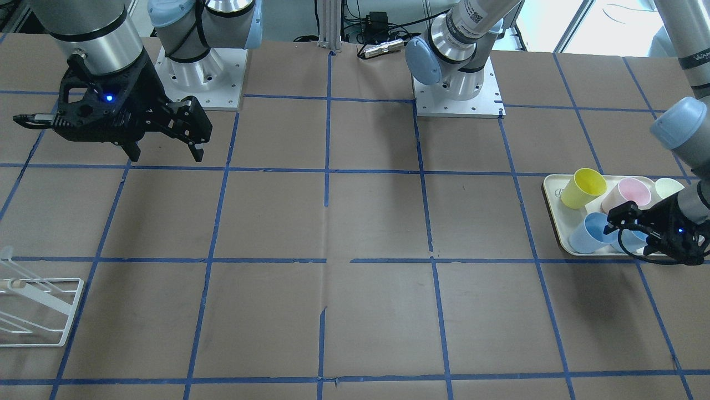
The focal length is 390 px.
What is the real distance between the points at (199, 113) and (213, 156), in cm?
50.7
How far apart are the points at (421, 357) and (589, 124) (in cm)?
81.5
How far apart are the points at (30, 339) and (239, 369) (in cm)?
40.9
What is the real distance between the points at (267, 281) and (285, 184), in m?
0.25
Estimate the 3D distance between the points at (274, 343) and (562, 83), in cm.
108.2
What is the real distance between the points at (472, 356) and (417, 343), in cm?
11.1
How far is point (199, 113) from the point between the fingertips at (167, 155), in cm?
10.7
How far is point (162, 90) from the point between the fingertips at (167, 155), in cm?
12.2
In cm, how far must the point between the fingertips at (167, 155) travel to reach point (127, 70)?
17.0
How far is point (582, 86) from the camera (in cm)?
116.0
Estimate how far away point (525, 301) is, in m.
0.83
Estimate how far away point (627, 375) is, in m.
0.76
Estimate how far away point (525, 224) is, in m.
0.92
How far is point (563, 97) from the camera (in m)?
1.15
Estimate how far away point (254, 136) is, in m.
1.02
